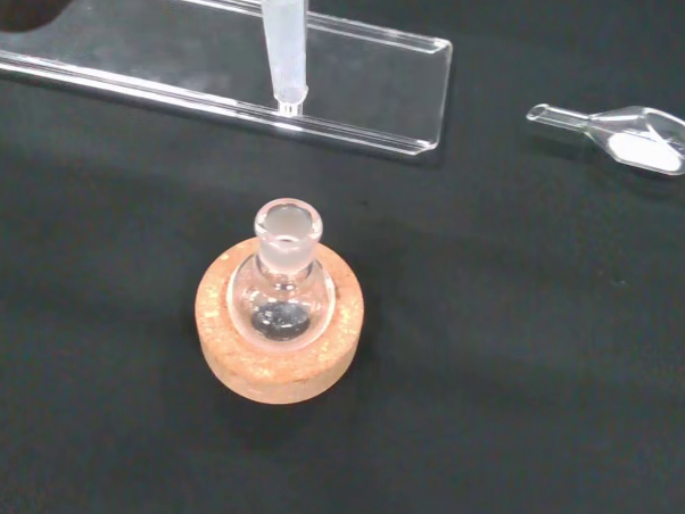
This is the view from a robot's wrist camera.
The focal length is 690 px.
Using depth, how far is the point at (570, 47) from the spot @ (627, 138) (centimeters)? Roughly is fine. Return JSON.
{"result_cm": 9}
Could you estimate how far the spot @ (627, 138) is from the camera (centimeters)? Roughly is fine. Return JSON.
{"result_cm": 42}
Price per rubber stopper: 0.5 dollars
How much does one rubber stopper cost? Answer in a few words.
0.5 dollars
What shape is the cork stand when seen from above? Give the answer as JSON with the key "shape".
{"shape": "ring"}
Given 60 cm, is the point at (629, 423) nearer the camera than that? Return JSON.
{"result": true}
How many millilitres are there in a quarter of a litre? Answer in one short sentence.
There are 250 millilitres in a quarter of a litre.
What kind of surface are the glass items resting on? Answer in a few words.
A dark, plain surface
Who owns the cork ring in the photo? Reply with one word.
Unknown
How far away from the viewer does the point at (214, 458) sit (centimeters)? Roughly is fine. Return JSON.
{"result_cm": 31}
